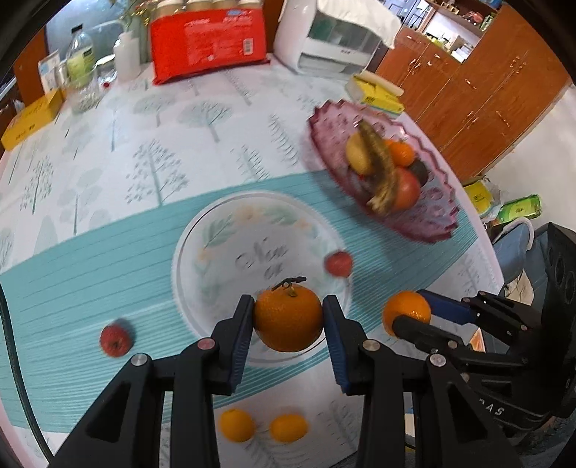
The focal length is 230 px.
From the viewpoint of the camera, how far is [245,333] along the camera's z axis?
3.67 inches

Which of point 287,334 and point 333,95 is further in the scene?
point 333,95

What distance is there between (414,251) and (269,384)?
0.918 ft

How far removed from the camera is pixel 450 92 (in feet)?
3.913

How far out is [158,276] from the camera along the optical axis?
204mm

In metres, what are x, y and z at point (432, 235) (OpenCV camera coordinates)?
(0.184, 0.000, 0.248)

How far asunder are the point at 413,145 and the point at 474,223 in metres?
0.271

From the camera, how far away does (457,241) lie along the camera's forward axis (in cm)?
36.7

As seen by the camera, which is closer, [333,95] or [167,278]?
[167,278]

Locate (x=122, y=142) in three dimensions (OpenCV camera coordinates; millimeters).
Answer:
(-253, -145, 261)

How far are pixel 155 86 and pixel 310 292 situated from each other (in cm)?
50.2

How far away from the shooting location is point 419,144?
36.0 centimetres

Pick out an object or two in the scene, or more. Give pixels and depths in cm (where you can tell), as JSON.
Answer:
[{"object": "browned banana", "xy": [382, 167], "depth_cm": 27.1}, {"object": "stemmed mandarin", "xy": [288, 317], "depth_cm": 10.4}, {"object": "white printed plate", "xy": [212, 248], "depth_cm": 23.4}, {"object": "red package", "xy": [209, 42]}, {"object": "white appliance", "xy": [323, 34]}]

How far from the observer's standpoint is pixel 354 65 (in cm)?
49.8

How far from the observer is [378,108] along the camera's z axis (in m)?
0.478

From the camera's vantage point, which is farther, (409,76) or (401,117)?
(409,76)

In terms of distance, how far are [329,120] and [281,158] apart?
0.099 metres

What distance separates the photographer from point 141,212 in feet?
0.747
